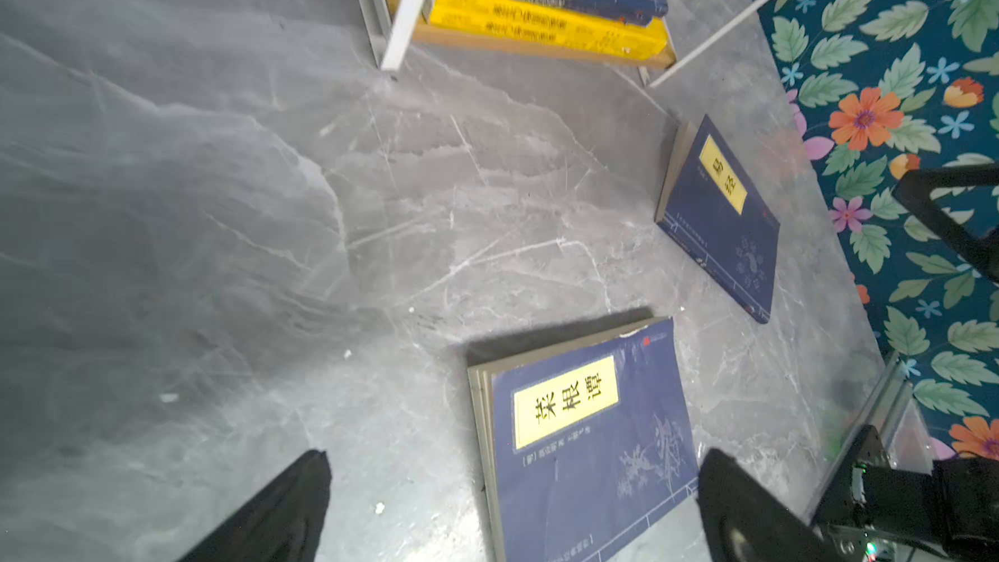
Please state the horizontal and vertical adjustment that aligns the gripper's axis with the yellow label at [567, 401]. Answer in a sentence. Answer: Aligning the claw with the yellow label at [567, 401] in the gripper's frame takes 3.5 cm right and 10.1 cm down.
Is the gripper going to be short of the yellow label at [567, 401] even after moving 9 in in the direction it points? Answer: No
